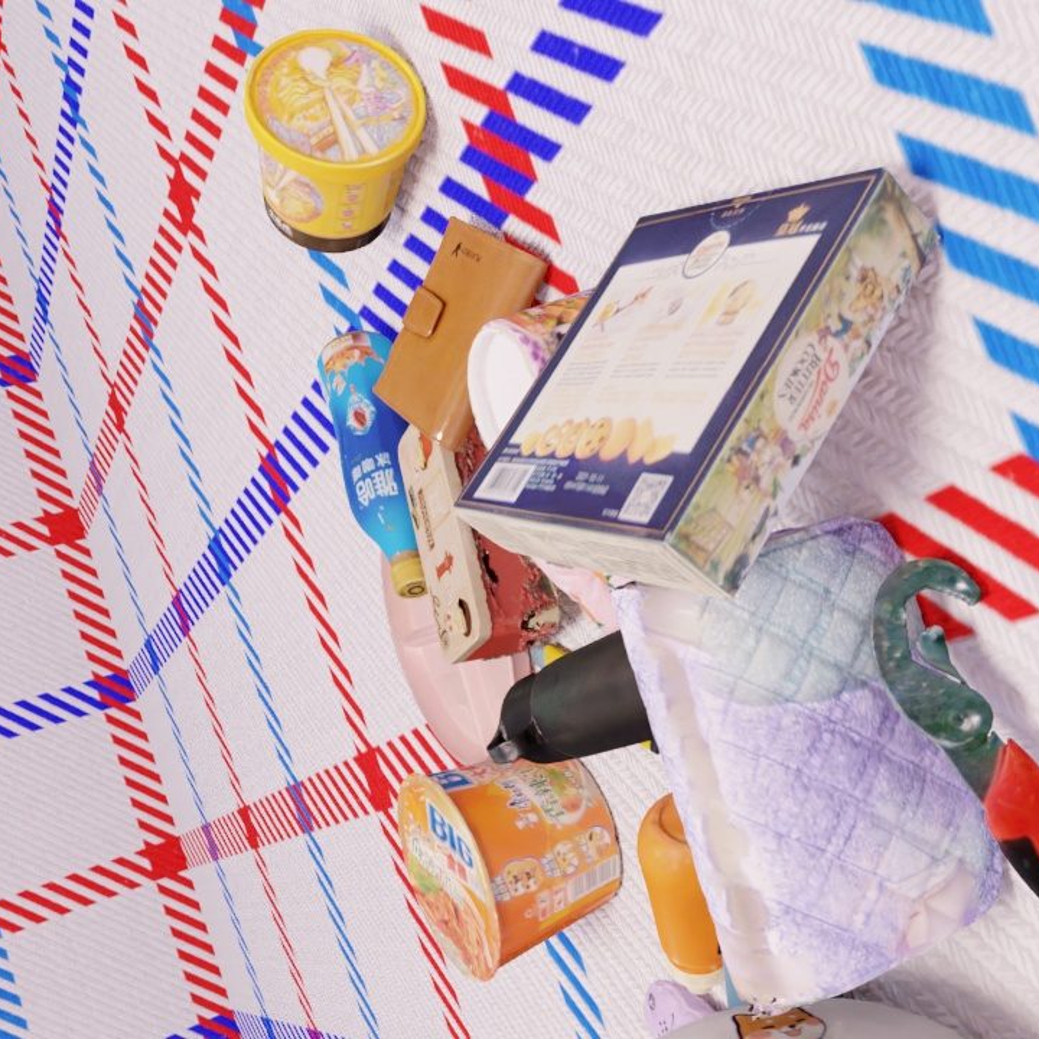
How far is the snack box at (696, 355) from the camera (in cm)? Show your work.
Edges: (883, 168), (637, 582)
Actual size parallel to the image plane: about 21.1 cm
Apparent size = sqrt((883 - 637)^2 + (582 - 168)^2) = 482 px
Focal length: about 1320 px
Depth = focal length * actual size / apparent size = 1320 * 21.1 / 482 = 57.8 cm
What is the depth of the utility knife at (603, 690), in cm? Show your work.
Edges: (532, 697), (642, 698)
Actual size parallel to the image plane: about 7.2 cm
Apparent size = sqrt((642 - 532)^2 + (698 - 697)^2) = 110 px
Depth = focal length * actual size / apparent size = 1320 * 7.2 / 110 = 86.4 cm
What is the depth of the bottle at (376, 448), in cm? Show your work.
Edges: (349, 331), (403, 596)
Actual size parallel to the image plane: about 20.1 cm
Apparent size = sqrt((403 - 349)^2 + (596 - 331)^2) = 270 px
Depth = focal length * actual size / apparent size = 1320 * 20.1 / 270 = 98.3 cm
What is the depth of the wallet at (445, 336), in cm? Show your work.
Edges: (501, 238), (412, 427)
Actual size parallel to the image plane: about 13.4 cm
Apparent size = sqrt((501 - 412)^2 + (427 - 238)^2) = 209 px
Depth = focal length * actual size / apparent size = 1320 * 13.4 / 209 = 84.6 cm
